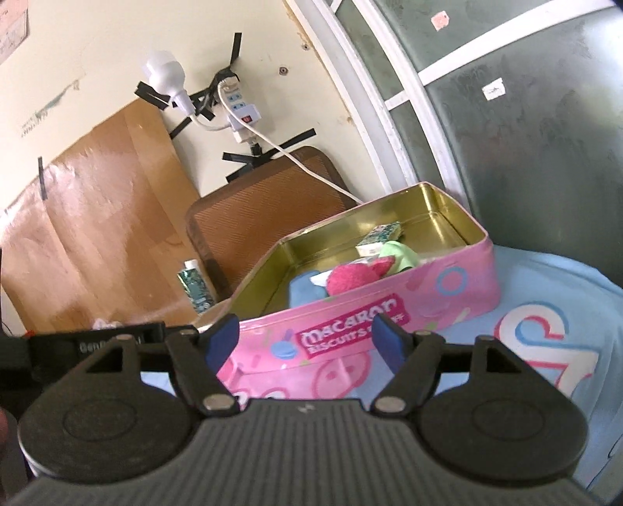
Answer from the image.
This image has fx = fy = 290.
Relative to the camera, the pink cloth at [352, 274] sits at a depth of 0.28 m.
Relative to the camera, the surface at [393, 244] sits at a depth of 0.33 m.
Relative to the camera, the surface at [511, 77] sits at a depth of 0.22 m.
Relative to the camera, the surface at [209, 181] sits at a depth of 0.62 m.
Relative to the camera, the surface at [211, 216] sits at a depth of 0.61 m.
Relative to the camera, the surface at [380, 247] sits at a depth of 0.43 m.
